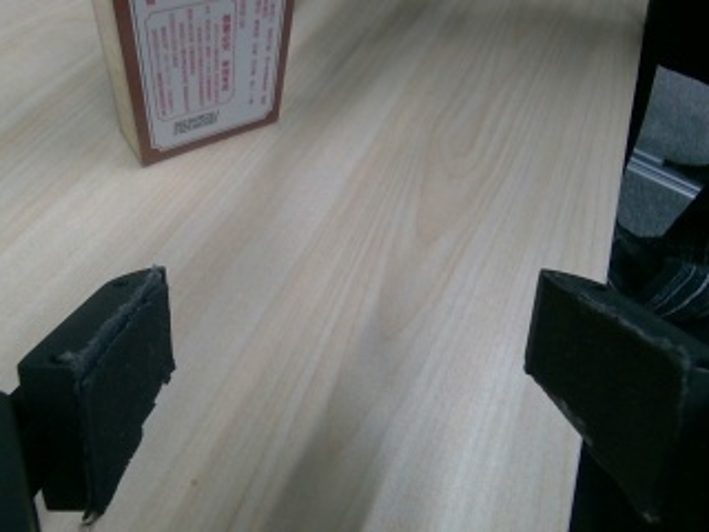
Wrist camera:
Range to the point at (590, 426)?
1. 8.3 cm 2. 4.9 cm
1
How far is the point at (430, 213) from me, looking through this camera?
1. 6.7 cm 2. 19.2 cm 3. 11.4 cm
2
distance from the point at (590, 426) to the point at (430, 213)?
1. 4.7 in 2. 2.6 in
1
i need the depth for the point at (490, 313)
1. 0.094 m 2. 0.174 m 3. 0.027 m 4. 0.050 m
2
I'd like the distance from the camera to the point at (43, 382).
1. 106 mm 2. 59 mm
2
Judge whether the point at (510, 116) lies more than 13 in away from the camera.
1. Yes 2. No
2
